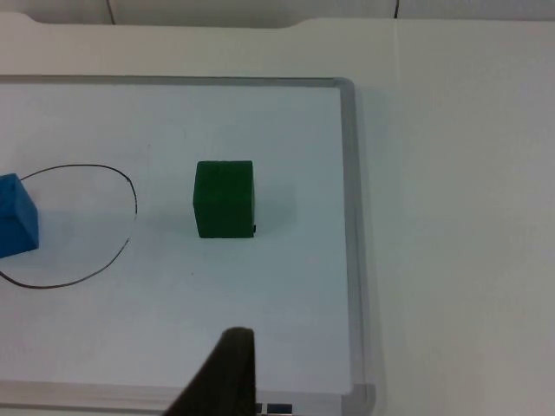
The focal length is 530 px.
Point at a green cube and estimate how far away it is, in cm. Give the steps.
Pixel: (224, 198)
Edges: (224, 161), (224, 237)
Apparent size = 237 - 161 = 76 px
Actual size ~ 6.7 cm
Depth = focal length * actual size / apparent size = 530 * 6.7 / 76 = 46.7 cm
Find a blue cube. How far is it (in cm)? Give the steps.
Pixel: (16, 217)
Edges: (19, 178), (19, 253)
Apparent size = 253 - 178 = 75 px
Actual size ~ 6.5 cm
Depth = focal length * actual size / apparent size = 530 * 6.5 / 75 = 45.9 cm
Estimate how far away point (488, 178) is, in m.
0.508
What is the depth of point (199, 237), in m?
0.471
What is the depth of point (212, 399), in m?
0.087
